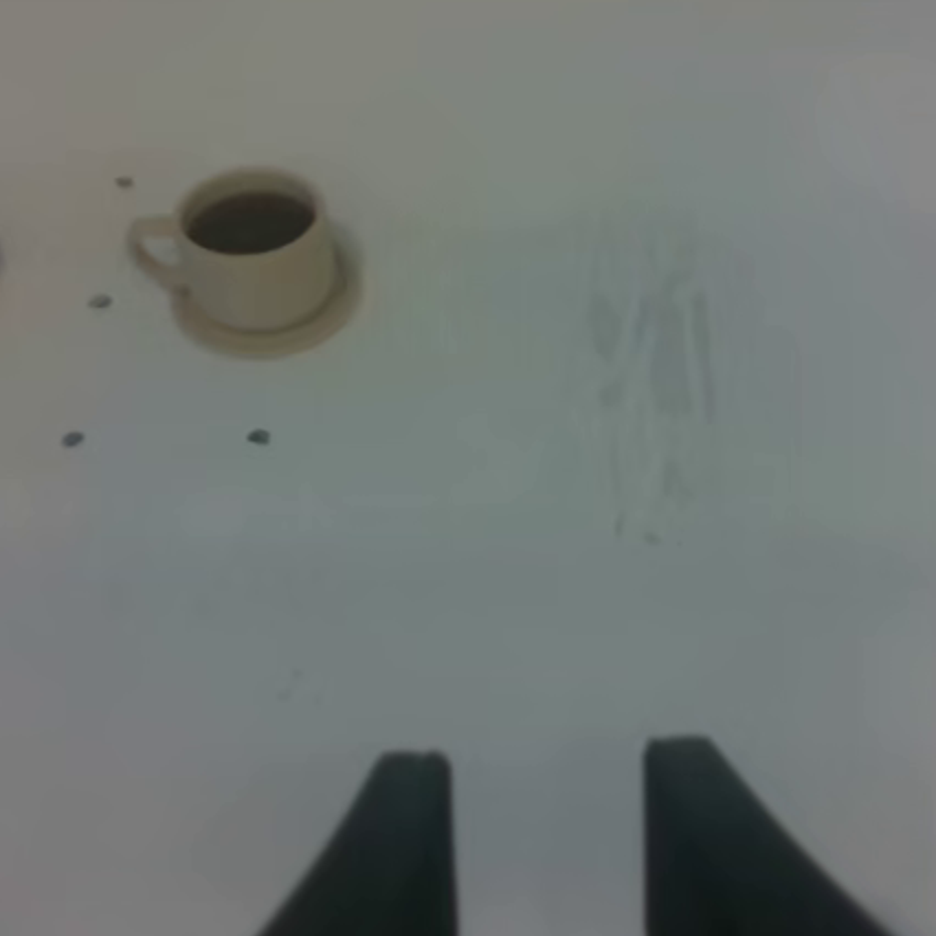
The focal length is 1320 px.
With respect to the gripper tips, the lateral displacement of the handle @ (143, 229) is thirteen centimetres left.
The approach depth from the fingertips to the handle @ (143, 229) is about forty-one centimetres.
